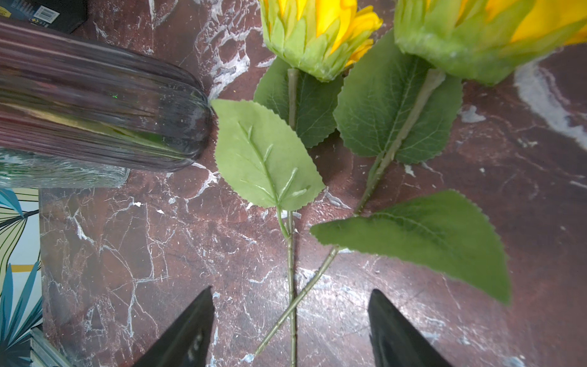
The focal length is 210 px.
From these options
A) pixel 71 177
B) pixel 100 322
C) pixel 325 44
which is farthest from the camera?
pixel 100 322

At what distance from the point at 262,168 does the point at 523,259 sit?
0.512 ft

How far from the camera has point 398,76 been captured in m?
0.128

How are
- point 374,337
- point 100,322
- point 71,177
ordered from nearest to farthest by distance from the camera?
point 374,337 → point 71,177 → point 100,322

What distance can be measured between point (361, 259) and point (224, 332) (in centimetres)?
16.7

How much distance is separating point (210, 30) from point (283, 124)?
172 mm

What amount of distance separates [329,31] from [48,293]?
2.410ft

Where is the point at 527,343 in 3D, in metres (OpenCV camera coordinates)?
(0.128, 0.081, 0.121)

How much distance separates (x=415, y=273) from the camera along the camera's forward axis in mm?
143

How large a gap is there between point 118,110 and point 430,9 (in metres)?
0.198

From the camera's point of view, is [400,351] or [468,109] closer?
[400,351]

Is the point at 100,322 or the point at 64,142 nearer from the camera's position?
the point at 64,142

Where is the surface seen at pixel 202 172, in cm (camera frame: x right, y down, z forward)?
(-10.0, -1.1, 23.0)

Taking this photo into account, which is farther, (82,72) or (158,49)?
(158,49)

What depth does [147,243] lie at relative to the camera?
11.13 inches

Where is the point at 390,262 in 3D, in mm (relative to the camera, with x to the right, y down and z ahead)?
(67, 51, 150)

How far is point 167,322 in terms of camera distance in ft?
0.880

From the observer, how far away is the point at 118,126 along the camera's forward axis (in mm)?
157

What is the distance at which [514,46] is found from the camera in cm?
7.9

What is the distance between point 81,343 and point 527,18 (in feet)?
2.169

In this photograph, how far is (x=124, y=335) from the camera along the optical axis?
0.317 m

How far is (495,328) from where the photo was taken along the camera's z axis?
4.97 inches

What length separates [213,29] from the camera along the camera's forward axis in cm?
21.6
